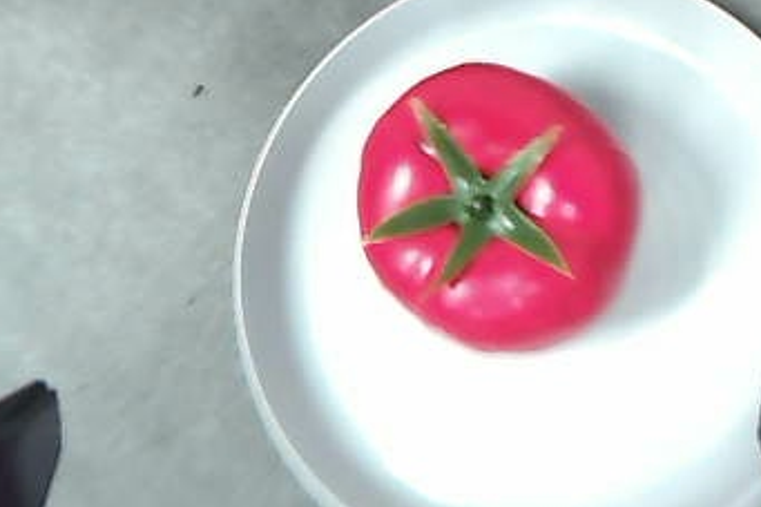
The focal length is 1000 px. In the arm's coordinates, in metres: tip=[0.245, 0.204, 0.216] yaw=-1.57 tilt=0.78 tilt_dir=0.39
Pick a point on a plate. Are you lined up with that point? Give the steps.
Plate: at (684, 441)
Where the gripper would land if lowered vertically: (635, 477)
Error right in the picture: about 0.014 m
Error up in the picture: about 0.010 m
Picture right, in the arm's axes = (cos(yaw), sin(yaw)) = (cos(-1.57), sin(-1.57)) = (0.001, -1.000)
Picture up, in the arm's axes = (-sin(yaw), cos(yaw)) = (1.000, 0.001)
Move = error right * picture right + error up * picture up = 0.014 * (0.001, -1.000) + 0.010 * (1.000, 0.001) = (0.010, -0.014) m
Target = tip + move = (0.245, 0.204) + (0.010, -0.014) = (0.255, 0.190) m
Distance to move = sqrt(0.010^2 + (-0.014)^2) = 0.017 m
Lined up (within 0.02 m)? 0.017 < 0.02, so yes
